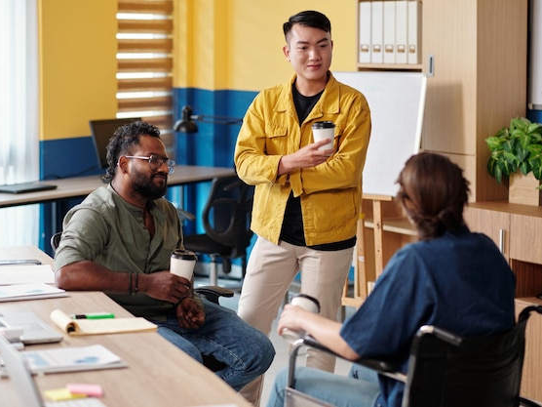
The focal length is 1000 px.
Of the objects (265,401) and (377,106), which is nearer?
(265,401)

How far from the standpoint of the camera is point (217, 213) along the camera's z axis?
6.34 m

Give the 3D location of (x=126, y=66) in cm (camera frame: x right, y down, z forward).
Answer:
(-101, -95, 700)

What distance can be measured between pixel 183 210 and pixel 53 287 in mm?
3531

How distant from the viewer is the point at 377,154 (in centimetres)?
551

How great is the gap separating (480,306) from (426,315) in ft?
0.46

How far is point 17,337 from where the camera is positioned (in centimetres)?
278

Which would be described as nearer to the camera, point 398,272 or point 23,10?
point 398,272

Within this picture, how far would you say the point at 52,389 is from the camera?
2419 millimetres

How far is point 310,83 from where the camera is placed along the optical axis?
13.3 feet

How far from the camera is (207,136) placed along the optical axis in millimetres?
7300

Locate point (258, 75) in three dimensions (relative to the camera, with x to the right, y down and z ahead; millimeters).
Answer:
(-85, -895, 7027)

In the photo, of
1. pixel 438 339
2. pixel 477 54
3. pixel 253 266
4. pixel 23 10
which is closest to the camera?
pixel 438 339

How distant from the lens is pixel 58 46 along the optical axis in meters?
6.46

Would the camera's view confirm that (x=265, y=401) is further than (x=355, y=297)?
No

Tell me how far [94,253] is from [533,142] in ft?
8.01

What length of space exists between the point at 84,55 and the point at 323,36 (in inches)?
120

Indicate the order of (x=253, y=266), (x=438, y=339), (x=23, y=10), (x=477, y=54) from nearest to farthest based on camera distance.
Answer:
1. (x=438, y=339)
2. (x=253, y=266)
3. (x=477, y=54)
4. (x=23, y=10)

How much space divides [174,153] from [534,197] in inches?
127

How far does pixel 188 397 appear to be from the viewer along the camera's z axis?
7.90 ft

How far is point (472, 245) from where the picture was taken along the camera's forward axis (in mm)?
2646

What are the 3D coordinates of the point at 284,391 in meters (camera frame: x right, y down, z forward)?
(0.04, 0.57, 3.01)

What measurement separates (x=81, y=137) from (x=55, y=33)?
2.30 feet
